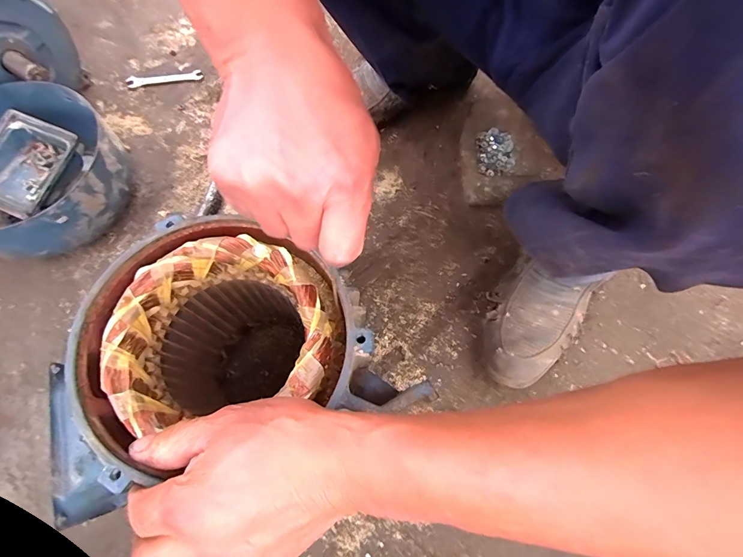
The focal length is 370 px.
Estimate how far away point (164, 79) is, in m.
0.60
